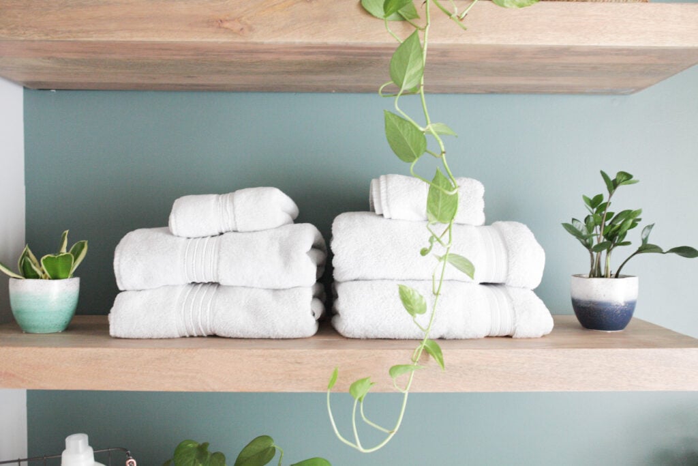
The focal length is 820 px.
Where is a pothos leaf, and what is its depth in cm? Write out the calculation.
Pixel: (407, 63)
Endpoints: (403, 90), (414, 31)
Size in pixels = sqrt((414 - 403)^2 + (90 - 31)^2) = 60 px
Actual size: about 8.1 cm
Depth = focal length * actual size / size in pixels = 820 * 8.1 / 60 = 110.7 cm
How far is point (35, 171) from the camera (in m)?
1.497
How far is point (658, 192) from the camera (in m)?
1.519
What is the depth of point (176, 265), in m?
1.243
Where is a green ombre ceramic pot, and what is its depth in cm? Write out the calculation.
Pixel: (44, 303)
Endpoints: (9, 307), (77, 300)
Size in pixels = sqrt((77 - 9)^2 + (307 - 300)^2) = 68 px
Actual size: about 10.4 cm
Depth = focal length * actual size / size in pixels = 820 * 10.4 / 68 = 125.4 cm
